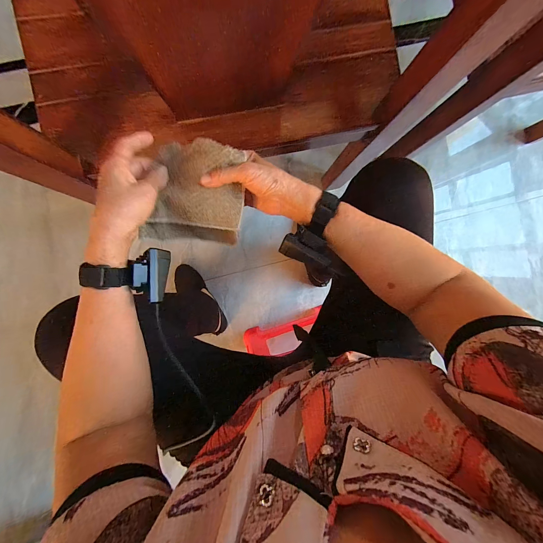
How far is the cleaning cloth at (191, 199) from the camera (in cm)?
35.9
